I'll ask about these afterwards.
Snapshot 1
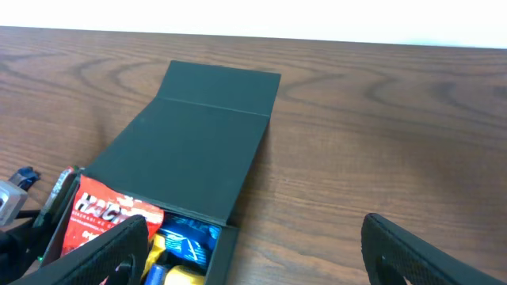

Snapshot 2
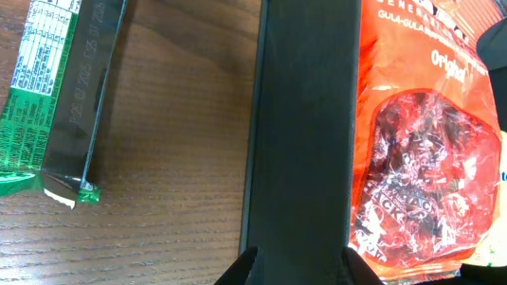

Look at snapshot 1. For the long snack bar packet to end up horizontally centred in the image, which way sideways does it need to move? right
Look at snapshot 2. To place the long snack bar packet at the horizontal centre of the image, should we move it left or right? right
